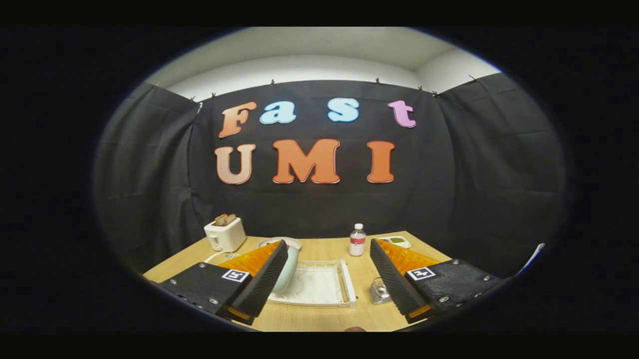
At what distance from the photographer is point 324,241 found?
0.782 m

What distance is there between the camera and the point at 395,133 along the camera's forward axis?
823 millimetres

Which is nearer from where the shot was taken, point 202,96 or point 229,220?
point 229,220

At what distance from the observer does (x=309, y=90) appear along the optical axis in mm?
818

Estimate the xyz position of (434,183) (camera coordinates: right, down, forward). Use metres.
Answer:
(0.666, -0.016, 0.826)

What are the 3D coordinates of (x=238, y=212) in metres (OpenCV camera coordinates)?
(-0.518, 0.185, 0.882)

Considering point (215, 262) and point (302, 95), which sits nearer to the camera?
point (215, 262)

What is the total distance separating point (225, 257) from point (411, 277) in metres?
0.741

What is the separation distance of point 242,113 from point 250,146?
27.5 centimetres

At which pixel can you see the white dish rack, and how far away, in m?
(319,288), 0.400 m

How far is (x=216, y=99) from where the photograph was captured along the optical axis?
0.831 meters

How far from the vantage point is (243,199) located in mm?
875

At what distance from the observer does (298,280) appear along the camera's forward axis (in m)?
0.439

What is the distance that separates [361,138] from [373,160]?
5.84 inches

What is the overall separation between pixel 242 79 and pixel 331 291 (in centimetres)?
161.4

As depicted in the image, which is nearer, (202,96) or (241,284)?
(241,284)

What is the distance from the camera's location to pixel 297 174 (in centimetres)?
85.1

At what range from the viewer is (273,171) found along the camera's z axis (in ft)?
2.802
